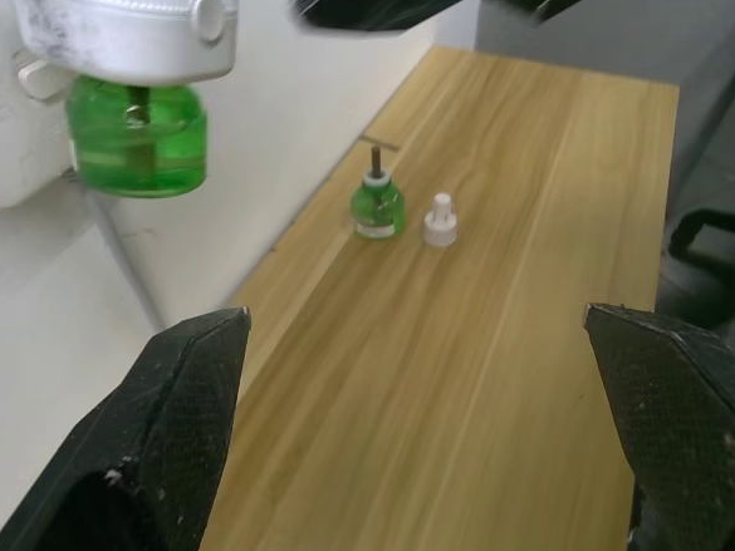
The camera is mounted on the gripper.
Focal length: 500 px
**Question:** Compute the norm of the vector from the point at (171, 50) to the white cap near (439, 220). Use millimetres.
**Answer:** 292 millimetres

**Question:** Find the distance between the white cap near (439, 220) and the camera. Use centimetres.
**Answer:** 40.6 centimetres

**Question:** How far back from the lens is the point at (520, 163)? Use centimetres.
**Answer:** 47.8 centimetres

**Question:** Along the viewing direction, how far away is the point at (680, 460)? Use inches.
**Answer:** 2.8 inches

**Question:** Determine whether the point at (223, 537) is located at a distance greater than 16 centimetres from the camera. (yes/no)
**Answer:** Yes

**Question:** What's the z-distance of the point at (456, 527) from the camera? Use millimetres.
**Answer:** 269 millimetres

